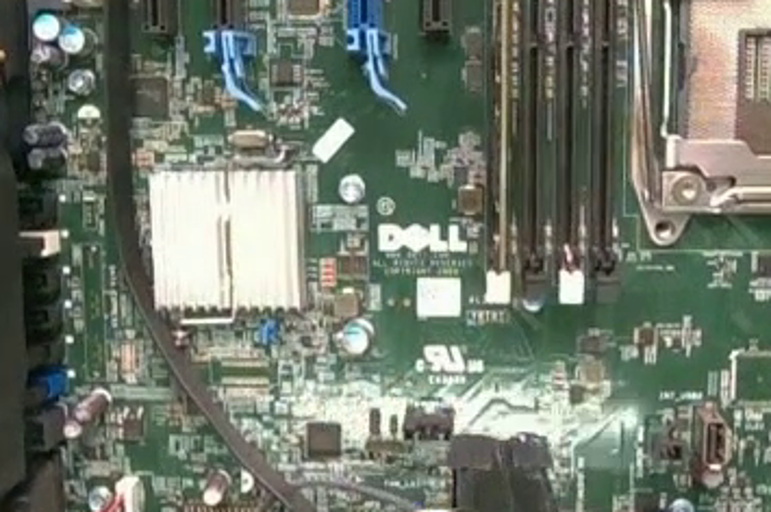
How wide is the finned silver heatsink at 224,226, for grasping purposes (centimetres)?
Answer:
In reality, the finned silver heatsink at 224,226 is 4.6 cm wide.
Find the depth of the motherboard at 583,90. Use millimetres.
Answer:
The motherboard at 583,90 lies at roughly 252 mm from the camera.
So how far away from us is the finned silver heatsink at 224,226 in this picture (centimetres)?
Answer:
The depth of the finned silver heatsink at 224,226 is 25.5 cm.
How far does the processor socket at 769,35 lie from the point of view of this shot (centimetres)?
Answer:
The distance between the lens and the processor socket at 769,35 is 24.7 cm.
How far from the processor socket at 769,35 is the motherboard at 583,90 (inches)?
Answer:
The actual distance between the motherboard at 583,90 and the processor socket at 769,35 is close to 2.2 in.
